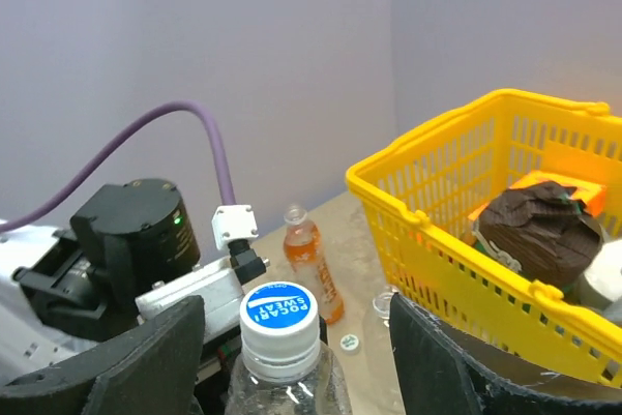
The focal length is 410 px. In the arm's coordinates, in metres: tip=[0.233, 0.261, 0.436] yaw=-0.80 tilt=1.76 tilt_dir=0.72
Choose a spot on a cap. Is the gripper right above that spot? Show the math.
Cap: pixel (280, 328)
Going straight down, the gripper lands at: (296, 308)
Gap right in the image ≈ -0.006 m
Gap up in the image ≈ -0.009 m
Image right, in the arm's axes = (cos(yaw), sin(yaw)) = (cos(-0.80), sin(-0.80)) = (0.697, -0.717)
Image up, in the arm's axes = (-sin(yaw), cos(yaw)) = (0.717, 0.697)
Move = gap right · image right + gap up · image up = -0.006 · (0.697, -0.717) + (-0.009) · (0.717, 0.697) = (-0.011, -0.002) m
Target = tip + move = (0.233, 0.261) + (-0.011, -0.002) = (0.222, 0.259) m
Length of the move = √((-0.011)² + (-0.002)²) = 0.011 m
Lined up (within 0.02 m)? 0.011 < 0.02, so yes
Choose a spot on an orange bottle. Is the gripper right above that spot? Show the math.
Orange bottle: pixel (303, 247)
Going straight down, the gripper lands at: (296, 308)
Gap right in the image ≈ -0.044 m
Gap up in the image ≈ 0.335 m
Image right, in the arm's axes = (cos(yaw), sin(yaw)) = (cos(-0.80), sin(-0.80)) = (0.697, -0.717)
Image up, in the arm's axes = (-sin(yaw), cos(yaw)) = (0.717, 0.697)
Move = gap right · image right + gap up · image up = -0.044 · (0.697, -0.717) + 0.335 · (0.717, 0.697) = (0.210, 0.265) m
Target = tip + move = (0.233, 0.261) + (0.210, 0.265) = (0.443, 0.526) m
Length of the move = √(0.210² + 0.265²) = 0.338 m
Lined up (within 0.02 m)? 0.338 ≥ 0.02, so no
